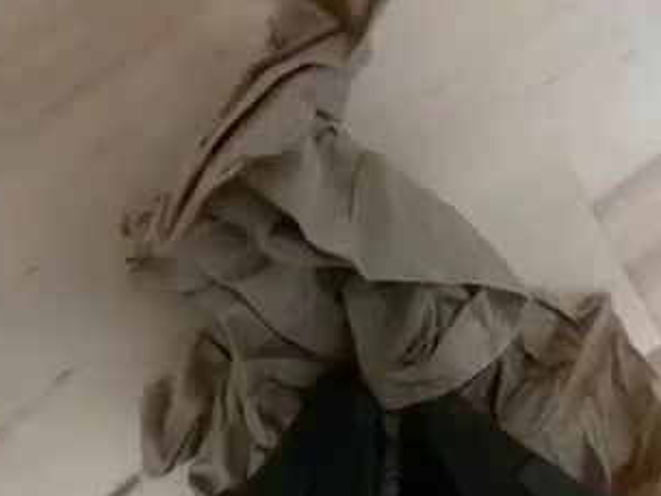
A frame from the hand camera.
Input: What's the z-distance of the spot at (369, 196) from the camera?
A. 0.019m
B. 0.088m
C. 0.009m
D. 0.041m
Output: B
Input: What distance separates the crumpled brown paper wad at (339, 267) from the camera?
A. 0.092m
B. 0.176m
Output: A
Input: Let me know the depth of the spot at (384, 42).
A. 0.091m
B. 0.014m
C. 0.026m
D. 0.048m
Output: A
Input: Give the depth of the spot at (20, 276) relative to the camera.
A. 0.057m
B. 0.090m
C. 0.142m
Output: B
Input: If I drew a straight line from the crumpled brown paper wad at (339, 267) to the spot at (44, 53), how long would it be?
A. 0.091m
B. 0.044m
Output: B
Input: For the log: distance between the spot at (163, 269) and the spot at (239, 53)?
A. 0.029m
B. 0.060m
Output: A
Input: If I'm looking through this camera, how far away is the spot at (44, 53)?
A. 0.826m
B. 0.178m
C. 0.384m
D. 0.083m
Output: D
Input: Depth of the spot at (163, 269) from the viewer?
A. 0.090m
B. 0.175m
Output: A
